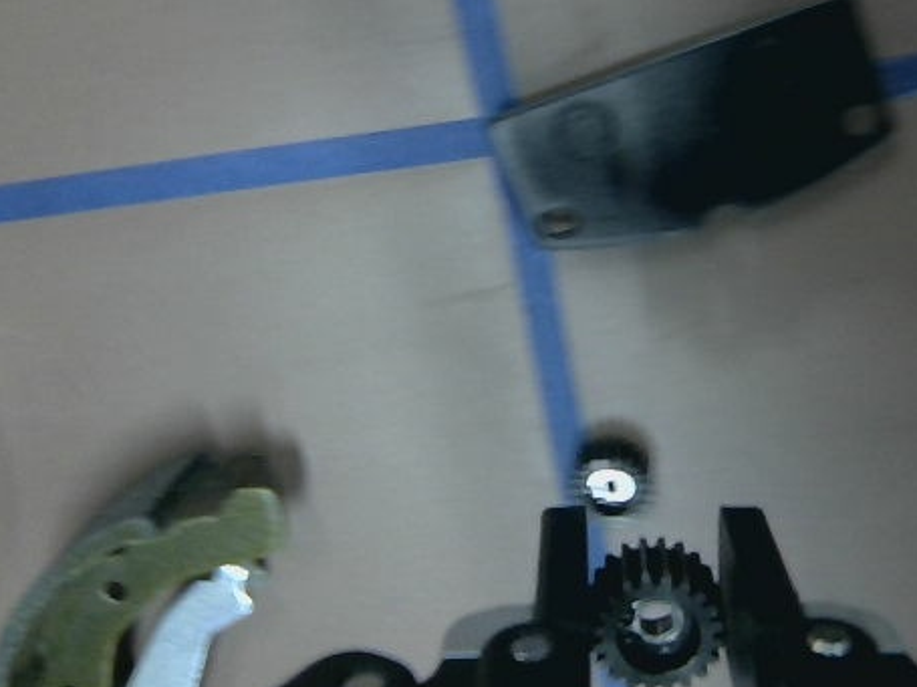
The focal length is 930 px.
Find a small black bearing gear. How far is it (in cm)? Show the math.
Pixel: (658, 593)
Edge pixels: (599, 614), (718, 614)
Apparent span = 718 − 599 = 119 px
True span ≈ 1.7 cm
Distance = focal length × true span ÷ apparent span = 930 × 1.7 ÷ 119 = 13.3 cm
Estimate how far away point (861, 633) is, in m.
0.114
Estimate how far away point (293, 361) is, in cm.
25.2
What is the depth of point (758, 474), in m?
0.251
